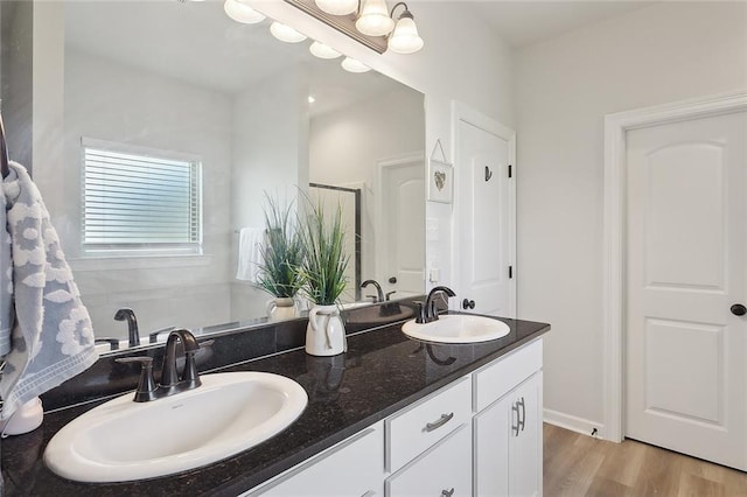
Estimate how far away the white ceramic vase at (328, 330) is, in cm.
132.9
